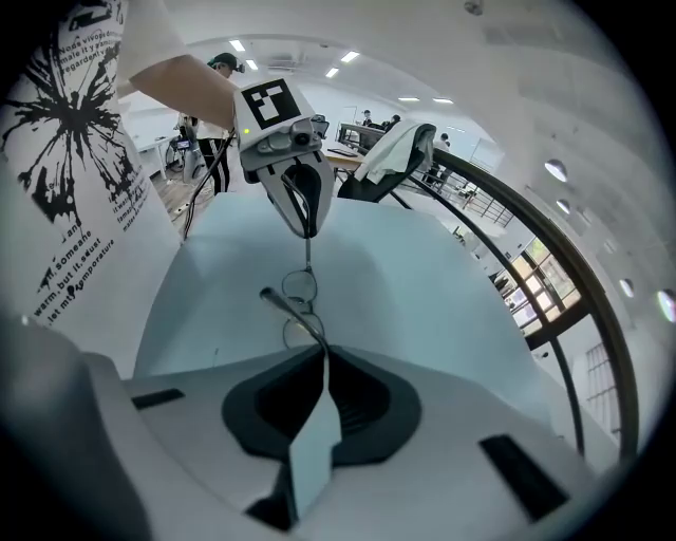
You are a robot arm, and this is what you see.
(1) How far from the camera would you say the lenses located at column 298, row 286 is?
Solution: 23.6 cm
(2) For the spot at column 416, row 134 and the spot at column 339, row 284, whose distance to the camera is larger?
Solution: the spot at column 416, row 134
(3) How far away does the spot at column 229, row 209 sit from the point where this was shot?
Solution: 33.0 cm
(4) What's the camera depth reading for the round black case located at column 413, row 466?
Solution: I don't see a round black case.
